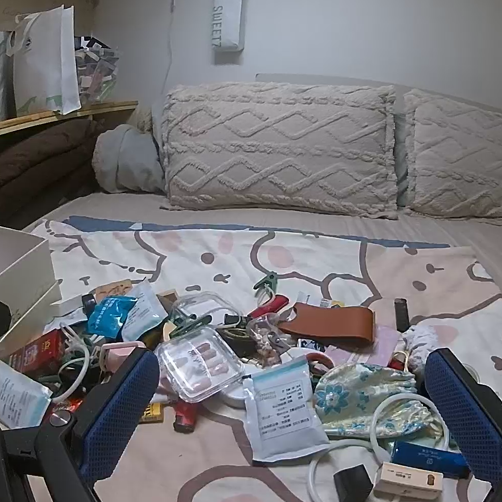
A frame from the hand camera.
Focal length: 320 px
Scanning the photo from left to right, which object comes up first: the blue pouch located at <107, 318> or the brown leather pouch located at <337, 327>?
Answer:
the blue pouch
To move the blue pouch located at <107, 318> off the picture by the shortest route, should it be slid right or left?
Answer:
left
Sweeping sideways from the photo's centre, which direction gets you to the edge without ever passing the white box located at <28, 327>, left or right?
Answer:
right
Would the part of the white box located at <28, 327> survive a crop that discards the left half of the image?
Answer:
no
